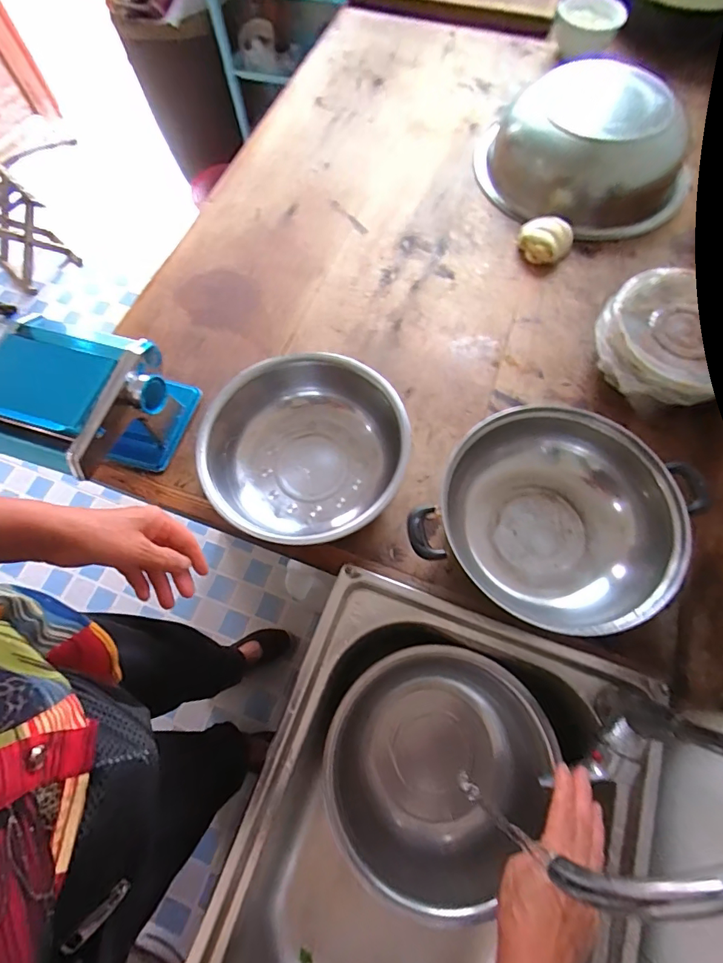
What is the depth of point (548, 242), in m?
0.694
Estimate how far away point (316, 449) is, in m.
0.509
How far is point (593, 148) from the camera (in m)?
0.695
